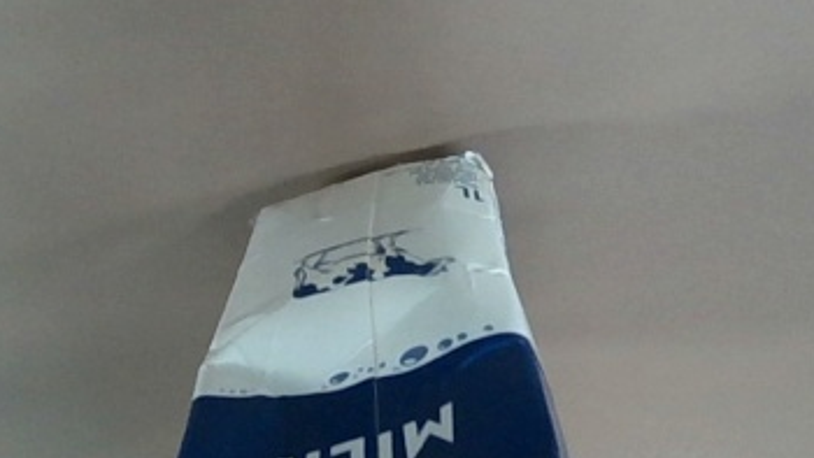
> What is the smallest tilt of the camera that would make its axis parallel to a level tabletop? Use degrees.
65 deg
